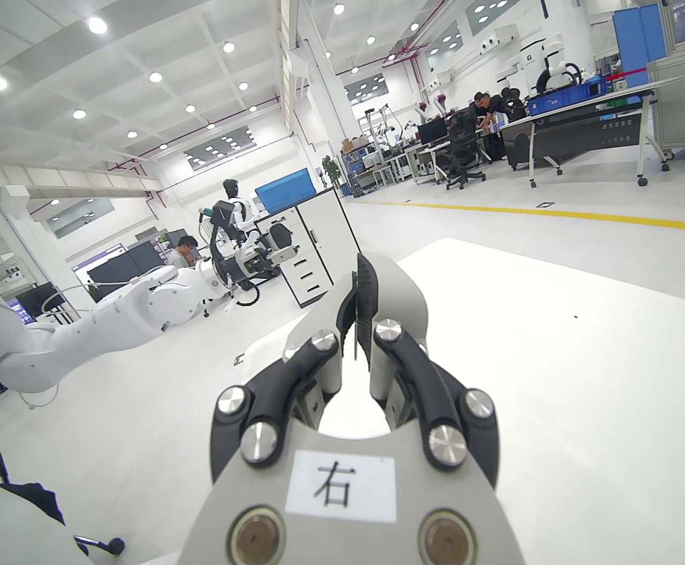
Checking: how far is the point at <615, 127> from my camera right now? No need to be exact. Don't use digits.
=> One hundred eighty-eight centimetres
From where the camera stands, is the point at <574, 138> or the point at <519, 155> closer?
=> The point at <574, 138>
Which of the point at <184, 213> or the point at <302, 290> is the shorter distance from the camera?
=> The point at <302, 290>
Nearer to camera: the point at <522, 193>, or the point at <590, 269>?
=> The point at <590, 269>
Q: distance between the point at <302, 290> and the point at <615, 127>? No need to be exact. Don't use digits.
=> Three hundred centimetres
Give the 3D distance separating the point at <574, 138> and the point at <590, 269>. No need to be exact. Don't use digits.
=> One hundred seventy-seven centimetres
